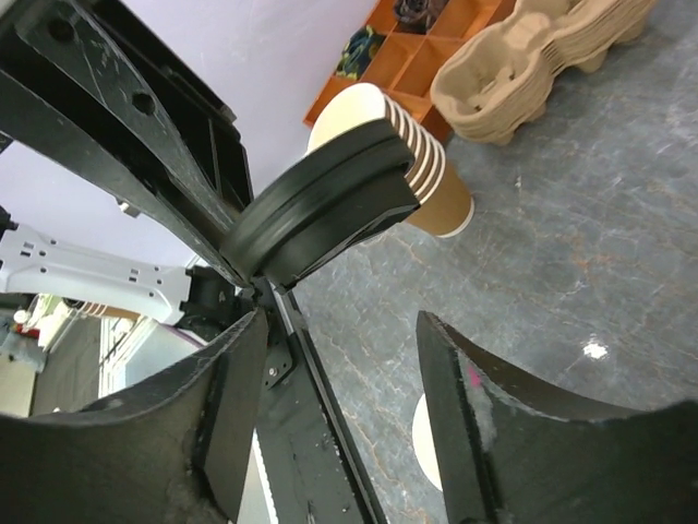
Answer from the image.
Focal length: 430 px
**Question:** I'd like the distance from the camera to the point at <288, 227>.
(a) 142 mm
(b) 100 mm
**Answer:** a

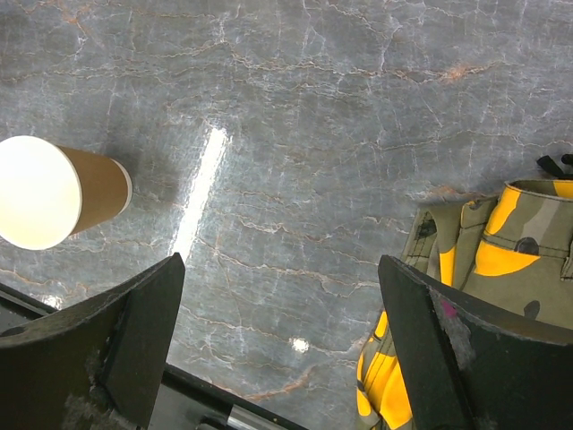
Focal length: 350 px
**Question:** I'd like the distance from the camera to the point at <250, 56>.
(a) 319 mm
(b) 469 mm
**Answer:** a

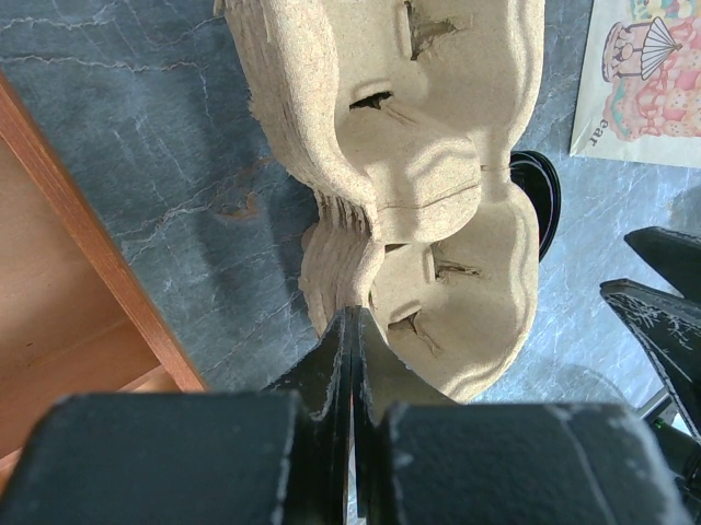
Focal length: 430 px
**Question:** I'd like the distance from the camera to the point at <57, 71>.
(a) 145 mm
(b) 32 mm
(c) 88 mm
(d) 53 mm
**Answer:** a

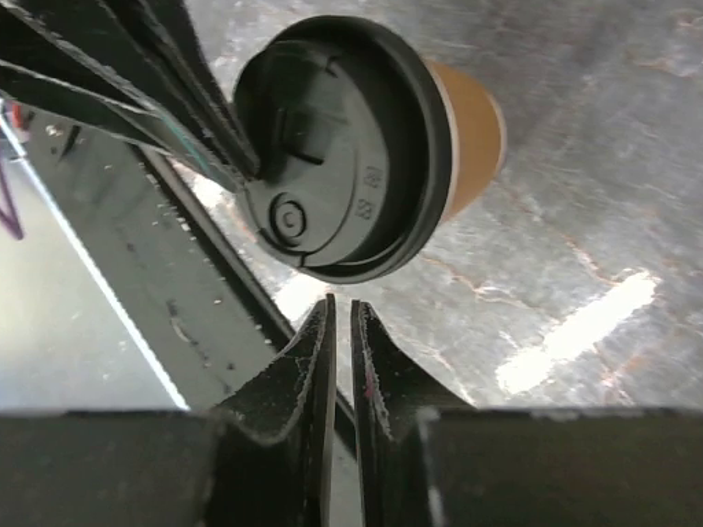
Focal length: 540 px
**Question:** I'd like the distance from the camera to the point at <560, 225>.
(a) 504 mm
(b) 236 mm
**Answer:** b

